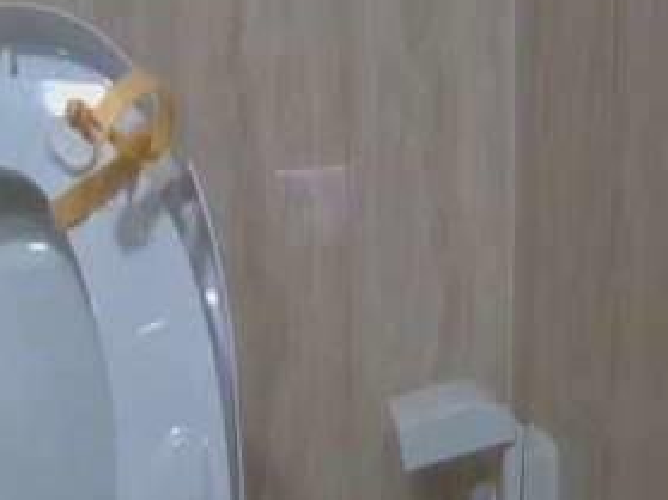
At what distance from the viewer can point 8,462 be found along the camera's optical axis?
580 mm

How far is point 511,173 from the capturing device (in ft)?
2.947

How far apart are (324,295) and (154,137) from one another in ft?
1.154

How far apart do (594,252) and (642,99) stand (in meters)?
0.114

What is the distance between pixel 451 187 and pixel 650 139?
32.3 cm

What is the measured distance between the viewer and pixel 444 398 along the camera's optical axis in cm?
79.5

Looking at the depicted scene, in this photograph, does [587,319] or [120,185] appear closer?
[120,185]

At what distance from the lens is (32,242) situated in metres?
0.599

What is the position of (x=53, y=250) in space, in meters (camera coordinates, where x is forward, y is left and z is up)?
(0.598, 0.216, 0.000)

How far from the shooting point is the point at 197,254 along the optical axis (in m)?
0.562

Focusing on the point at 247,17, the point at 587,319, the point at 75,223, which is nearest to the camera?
the point at 75,223

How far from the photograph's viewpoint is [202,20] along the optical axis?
871 mm

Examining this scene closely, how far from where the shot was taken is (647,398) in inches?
22.71

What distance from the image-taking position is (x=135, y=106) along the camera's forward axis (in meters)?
0.549

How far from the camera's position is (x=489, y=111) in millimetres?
896

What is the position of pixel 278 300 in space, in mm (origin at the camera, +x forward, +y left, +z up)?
(882, 61, -43)

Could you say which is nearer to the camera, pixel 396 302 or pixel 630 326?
pixel 630 326

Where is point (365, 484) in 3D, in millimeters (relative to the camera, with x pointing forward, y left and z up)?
(889, -37, -204)

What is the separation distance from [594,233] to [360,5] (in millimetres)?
340

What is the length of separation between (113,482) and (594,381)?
1.326 ft

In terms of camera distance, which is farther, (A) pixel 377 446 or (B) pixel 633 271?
(A) pixel 377 446

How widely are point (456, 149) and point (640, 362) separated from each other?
352 millimetres

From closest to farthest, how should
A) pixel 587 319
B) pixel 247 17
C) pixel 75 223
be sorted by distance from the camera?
pixel 75 223 → pixel 587 319 → pixel 247 17
